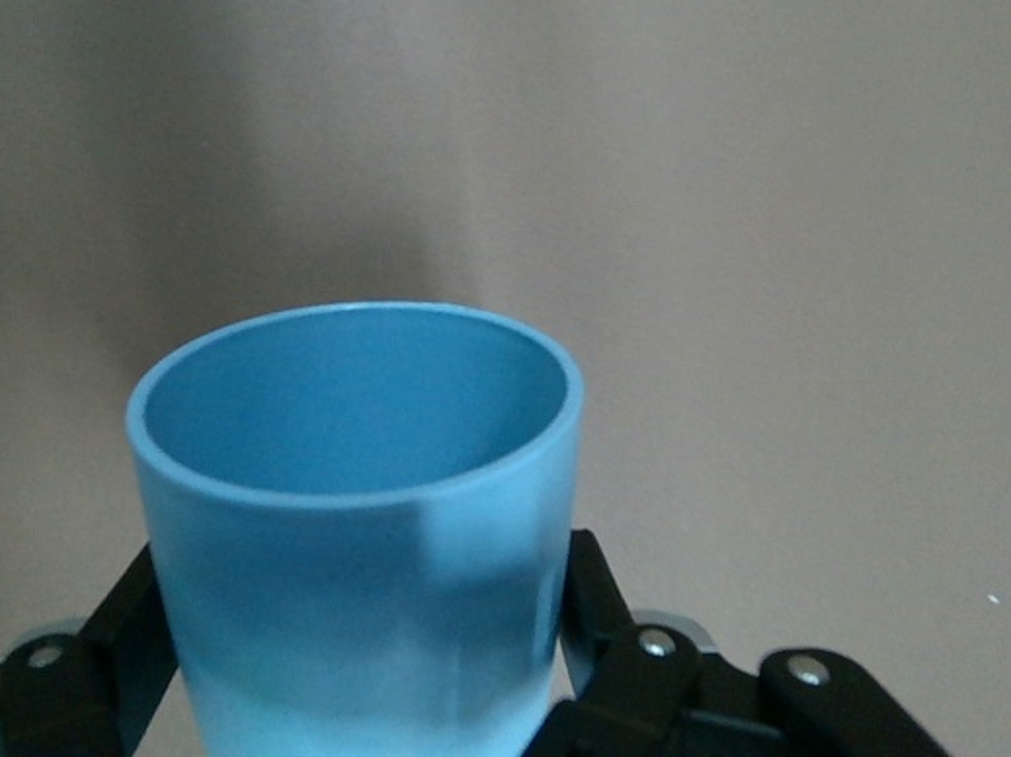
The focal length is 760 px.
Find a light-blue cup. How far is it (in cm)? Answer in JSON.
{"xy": [356, 469], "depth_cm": 17.0}
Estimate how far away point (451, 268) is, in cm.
21.2
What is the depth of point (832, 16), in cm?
22.6
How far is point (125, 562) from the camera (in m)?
0.201
